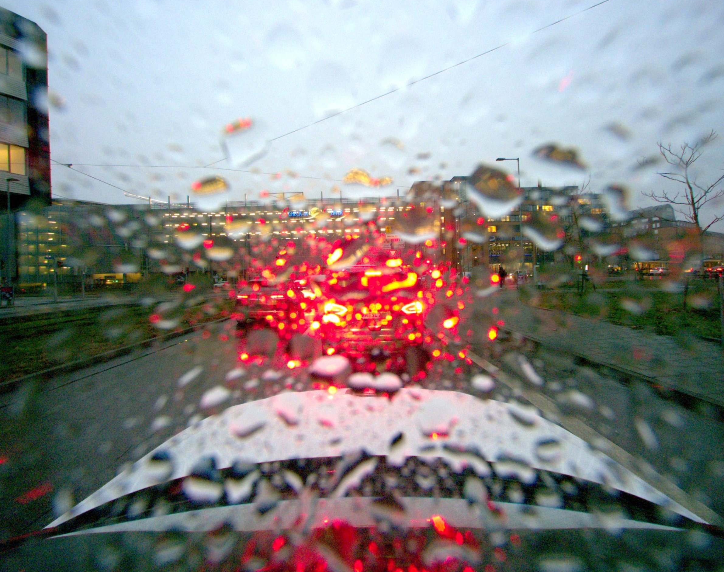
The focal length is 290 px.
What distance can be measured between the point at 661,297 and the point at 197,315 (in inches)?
769

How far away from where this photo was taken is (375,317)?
477 cm

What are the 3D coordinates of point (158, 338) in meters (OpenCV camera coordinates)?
(-5.03, 1.27, 7.40)

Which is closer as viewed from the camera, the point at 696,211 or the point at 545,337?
the point at 545,337

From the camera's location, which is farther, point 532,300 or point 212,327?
point 532,300

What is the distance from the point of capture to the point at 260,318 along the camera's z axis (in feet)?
32.6

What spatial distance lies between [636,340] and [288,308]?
9.09 metres

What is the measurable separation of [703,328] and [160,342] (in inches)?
484

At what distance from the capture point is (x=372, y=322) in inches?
190

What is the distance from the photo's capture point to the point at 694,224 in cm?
814

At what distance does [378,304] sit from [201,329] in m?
6.76

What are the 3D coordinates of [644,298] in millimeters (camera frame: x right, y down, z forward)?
(12235, 510, 12635)

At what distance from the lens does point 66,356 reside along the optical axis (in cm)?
577

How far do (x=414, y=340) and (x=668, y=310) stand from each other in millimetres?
9011

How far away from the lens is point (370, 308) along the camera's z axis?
483 cm

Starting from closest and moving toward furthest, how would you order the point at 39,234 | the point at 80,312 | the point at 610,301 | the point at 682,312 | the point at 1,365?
the point at 1,365
the point at 682,312
the point at 610,301
the point at 80,312
the point at 39,234

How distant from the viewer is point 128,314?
1353 centimetres

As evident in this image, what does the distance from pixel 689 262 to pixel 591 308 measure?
7067 centimetres

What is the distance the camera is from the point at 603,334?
21.4ft

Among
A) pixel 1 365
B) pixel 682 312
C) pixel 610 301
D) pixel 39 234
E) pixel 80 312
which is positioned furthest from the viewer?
pixel 39 234

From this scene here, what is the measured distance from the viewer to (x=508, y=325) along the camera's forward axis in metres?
8.42

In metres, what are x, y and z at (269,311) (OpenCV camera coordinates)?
(-3.13, 0.83, 10.01)
